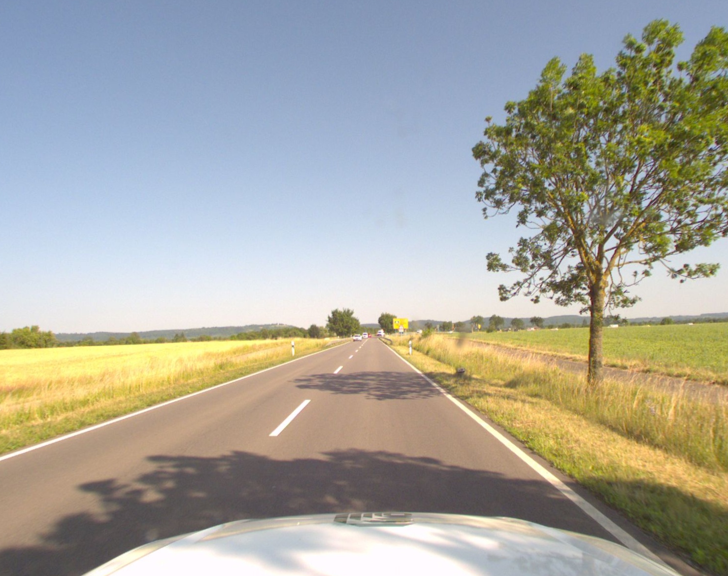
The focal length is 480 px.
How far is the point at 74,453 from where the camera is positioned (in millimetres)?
6259

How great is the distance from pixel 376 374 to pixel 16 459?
13.1 meters

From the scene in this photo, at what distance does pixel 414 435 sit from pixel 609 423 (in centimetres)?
382

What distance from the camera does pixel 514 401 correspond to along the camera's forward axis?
34.0 feet

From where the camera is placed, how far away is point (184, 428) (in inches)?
312

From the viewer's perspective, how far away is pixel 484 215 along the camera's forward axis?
1092 cm

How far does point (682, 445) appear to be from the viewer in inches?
255

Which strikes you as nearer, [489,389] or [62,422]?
[62,422]

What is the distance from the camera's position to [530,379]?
14.3m

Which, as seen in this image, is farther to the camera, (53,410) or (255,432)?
(53,410)

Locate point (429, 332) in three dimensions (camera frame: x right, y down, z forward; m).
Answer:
(7.19, 4.88, 51.92)

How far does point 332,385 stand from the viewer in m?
14.3

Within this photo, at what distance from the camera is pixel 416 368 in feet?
67.5

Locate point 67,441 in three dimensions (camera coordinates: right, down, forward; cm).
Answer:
(-448, 229, 706)

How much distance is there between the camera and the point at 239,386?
14699 mm

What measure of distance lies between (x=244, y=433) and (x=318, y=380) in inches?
325

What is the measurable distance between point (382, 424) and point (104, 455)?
163 inches

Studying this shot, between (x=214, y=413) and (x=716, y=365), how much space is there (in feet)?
54.9

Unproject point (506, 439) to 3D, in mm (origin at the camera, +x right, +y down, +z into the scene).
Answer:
(2006, 2109, 6558)

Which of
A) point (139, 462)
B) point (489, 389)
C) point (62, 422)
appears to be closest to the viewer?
point (139, 462)

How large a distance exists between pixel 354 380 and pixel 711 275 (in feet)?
34.1

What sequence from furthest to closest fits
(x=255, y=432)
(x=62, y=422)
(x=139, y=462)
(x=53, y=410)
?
(x=53, y=410), (x=62, y=422), (x=255, y=432), (x=139, y=462)

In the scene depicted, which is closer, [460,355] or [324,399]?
[324,399]
